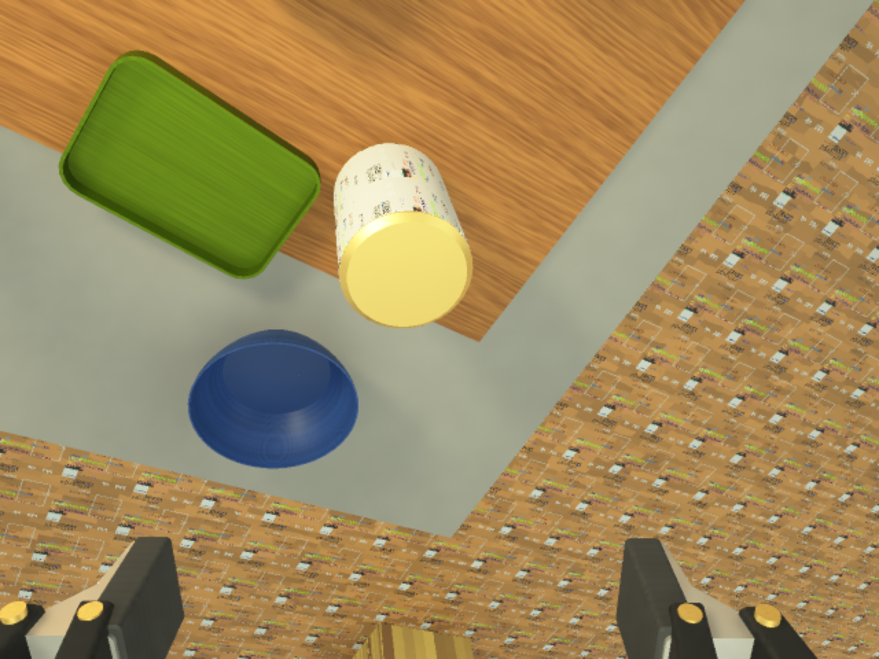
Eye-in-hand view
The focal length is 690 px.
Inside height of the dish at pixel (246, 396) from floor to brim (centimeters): 4 cm
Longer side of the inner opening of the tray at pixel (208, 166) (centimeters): 13 cm
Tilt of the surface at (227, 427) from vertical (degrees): 25°
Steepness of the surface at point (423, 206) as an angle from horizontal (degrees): 89°
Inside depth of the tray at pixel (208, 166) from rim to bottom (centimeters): 1 cm
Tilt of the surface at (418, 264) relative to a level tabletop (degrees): 0°
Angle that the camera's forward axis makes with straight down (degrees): 36°
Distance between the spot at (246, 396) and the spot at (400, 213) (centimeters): 26 cm
